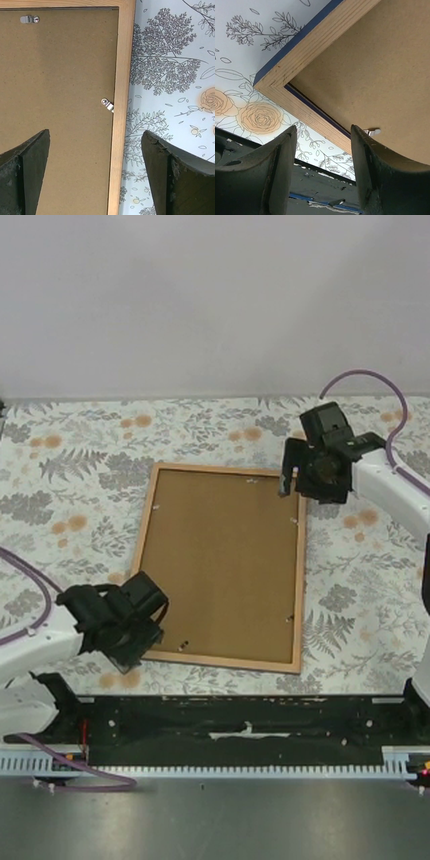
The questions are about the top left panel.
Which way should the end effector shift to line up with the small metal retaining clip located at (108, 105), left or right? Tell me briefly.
My answer: right.
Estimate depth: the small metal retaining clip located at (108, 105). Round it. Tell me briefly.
About 24 centimeters from the camera.
